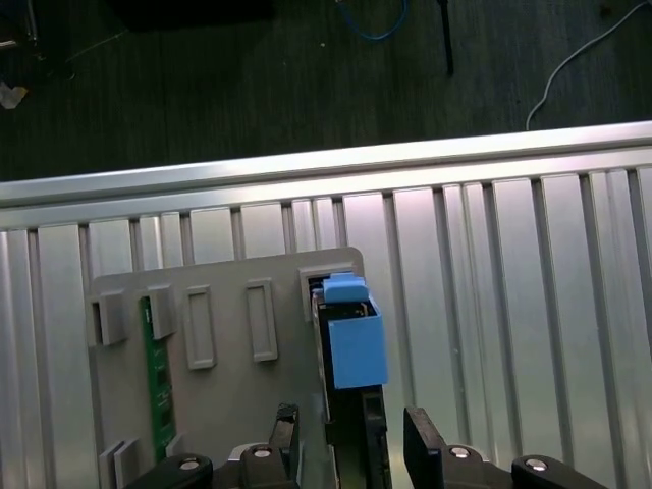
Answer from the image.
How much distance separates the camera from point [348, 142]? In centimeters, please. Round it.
approx. 116 cm
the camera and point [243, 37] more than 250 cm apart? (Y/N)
N
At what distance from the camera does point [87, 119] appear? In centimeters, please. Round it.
approx. 114 cm
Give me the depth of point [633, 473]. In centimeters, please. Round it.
approx. 31 cm
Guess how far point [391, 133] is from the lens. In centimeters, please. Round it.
approx. 116 cm
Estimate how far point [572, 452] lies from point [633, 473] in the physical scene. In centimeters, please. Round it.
approx. 5 cm
